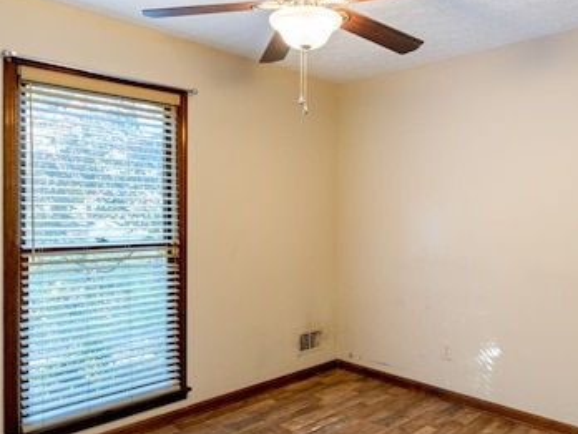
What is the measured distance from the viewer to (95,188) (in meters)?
2.86

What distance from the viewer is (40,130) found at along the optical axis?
8.75 ft

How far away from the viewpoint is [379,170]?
405 centimetres

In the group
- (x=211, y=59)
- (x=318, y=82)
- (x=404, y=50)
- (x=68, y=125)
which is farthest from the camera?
(x=318, y=82)

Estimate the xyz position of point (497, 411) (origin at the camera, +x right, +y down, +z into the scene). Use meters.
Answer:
(1.43, 1.33, 3.29)

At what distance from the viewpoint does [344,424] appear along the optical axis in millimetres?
3164

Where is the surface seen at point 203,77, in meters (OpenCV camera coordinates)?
(-0.58, -0.96, 3.34)

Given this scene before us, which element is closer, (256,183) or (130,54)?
(130,54)

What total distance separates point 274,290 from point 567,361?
2.07m

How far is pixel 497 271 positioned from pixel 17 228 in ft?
9.75

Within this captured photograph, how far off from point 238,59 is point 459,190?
188 centimetres

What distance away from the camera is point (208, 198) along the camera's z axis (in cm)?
340

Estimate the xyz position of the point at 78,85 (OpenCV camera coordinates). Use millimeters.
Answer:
(-1183, -745, 2776)

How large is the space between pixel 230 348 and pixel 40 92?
2.07 m

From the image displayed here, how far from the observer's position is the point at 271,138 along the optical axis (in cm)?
380

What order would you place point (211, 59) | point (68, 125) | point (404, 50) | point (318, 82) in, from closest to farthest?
point (404, 50), point (68, 125), point (211, 59), point (318, 82)

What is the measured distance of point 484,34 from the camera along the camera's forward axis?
3.04 m

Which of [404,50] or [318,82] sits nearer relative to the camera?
[404,50]

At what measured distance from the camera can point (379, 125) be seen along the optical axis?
4037 millimetres

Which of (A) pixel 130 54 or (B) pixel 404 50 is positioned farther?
(A) pixel 130 54

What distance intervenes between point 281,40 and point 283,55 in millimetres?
225

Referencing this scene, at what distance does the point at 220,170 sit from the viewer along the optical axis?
3.47m

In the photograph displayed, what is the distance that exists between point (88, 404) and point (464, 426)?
7.64 ft
